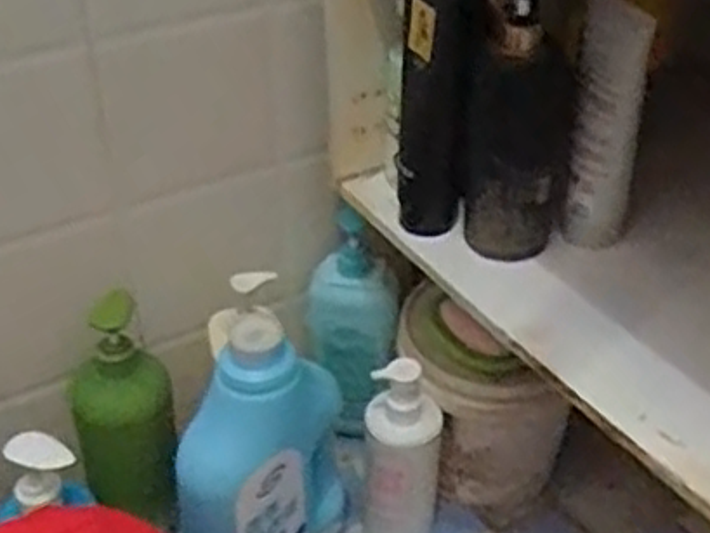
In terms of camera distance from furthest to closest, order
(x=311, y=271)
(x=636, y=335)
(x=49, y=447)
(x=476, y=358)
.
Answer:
(x=311, y=271), (x=476, y=358), (x=49, y=447), (x=636, y=335)

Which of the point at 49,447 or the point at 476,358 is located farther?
the point at 476,358

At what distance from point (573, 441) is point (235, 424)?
378 millimetres

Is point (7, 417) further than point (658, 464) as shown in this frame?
Yes

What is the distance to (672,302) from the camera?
2.434 feet

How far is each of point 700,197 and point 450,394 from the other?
27.3cm

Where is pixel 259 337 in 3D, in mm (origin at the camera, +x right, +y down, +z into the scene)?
(-70, 52, 753)

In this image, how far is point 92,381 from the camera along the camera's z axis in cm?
85.3

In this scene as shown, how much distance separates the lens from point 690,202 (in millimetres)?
831

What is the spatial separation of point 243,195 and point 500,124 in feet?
0.909

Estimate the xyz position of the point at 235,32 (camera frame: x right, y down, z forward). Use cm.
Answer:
(-9.7, -19.0, 82.4)

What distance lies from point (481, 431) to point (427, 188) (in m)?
0.259

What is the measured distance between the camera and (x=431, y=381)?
0.888 meters

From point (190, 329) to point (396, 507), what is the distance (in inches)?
9.96

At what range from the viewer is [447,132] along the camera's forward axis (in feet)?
2.566

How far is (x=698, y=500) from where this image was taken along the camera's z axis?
0.601 meters

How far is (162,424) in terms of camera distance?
89.3 cm

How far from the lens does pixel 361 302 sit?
3.155ft

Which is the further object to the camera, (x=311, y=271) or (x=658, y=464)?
(x=311, y=271)

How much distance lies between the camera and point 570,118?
2.456ft

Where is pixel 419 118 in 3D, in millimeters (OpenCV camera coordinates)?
(50, -116, 797)

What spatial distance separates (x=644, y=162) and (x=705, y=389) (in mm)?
258

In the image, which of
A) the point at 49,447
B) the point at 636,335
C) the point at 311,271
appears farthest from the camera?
the point at 311,271
